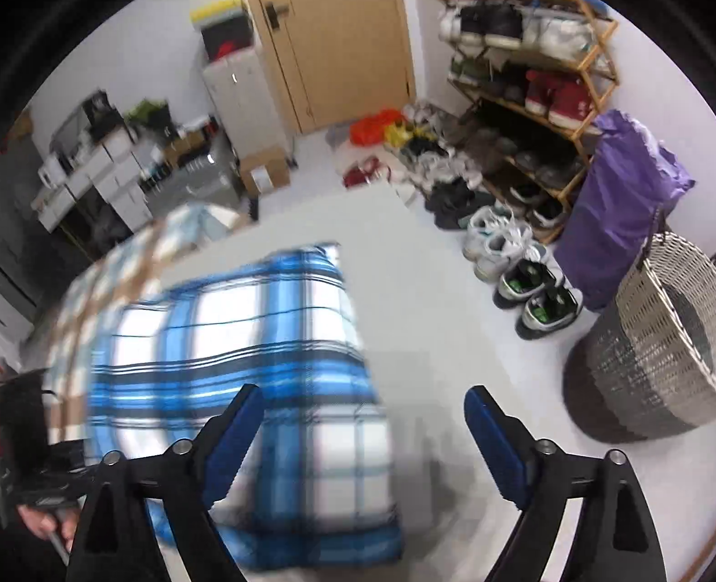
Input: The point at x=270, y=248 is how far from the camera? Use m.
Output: Around 0.343 meters.
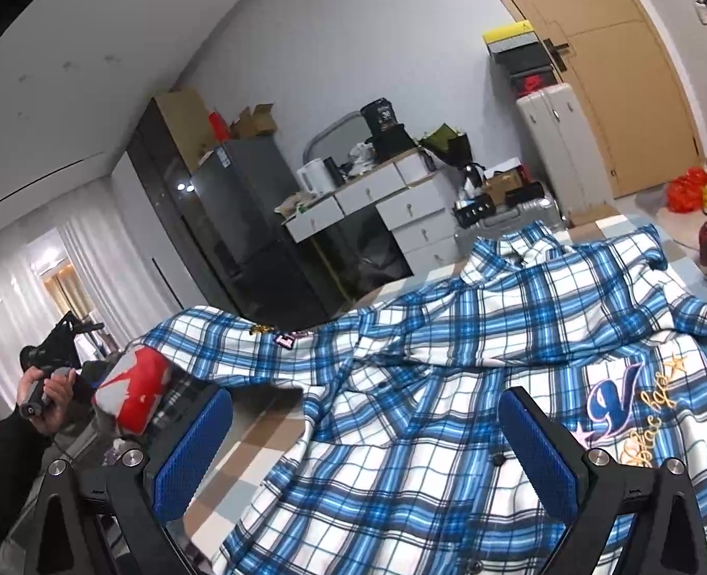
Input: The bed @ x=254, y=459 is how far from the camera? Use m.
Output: Around 0.372 meters.
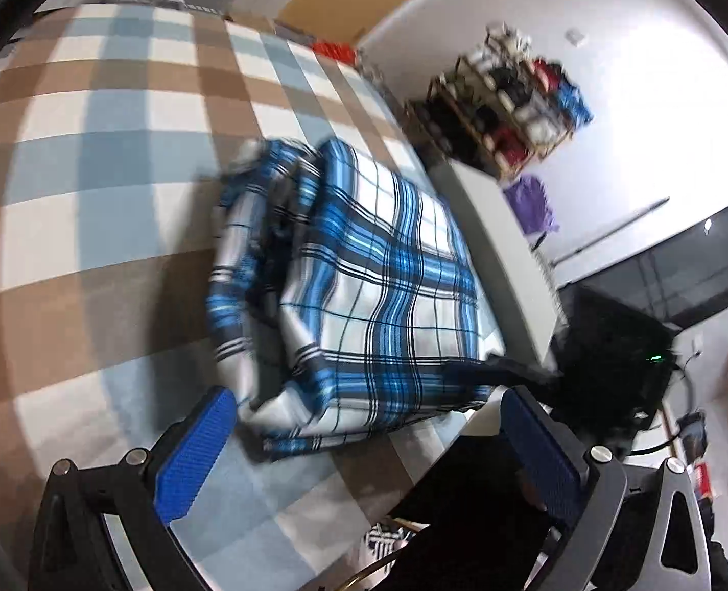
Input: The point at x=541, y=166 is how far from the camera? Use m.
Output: Around 1.256 meters.
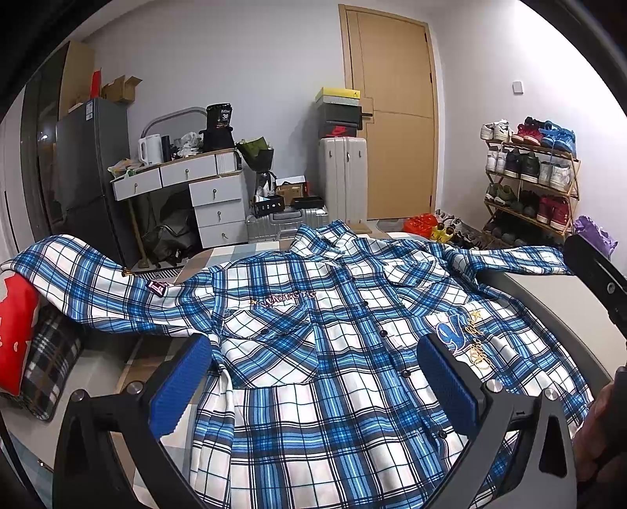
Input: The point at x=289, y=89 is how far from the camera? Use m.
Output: Around 1.407 meters.
